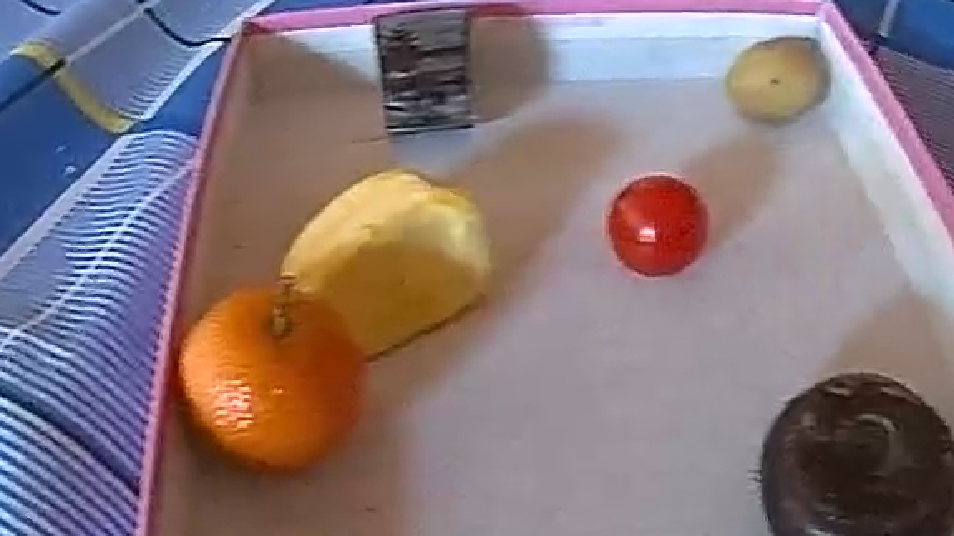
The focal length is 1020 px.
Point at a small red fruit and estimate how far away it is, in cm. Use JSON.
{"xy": [661, 223], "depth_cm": 25.1}
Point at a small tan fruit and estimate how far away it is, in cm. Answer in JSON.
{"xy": [780, 73], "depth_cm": 30.0}
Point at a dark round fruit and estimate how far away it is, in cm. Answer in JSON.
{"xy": [855, 463], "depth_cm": 20.0}
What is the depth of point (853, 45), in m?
0.299
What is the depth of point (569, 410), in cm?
23.4
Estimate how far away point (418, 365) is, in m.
0.239
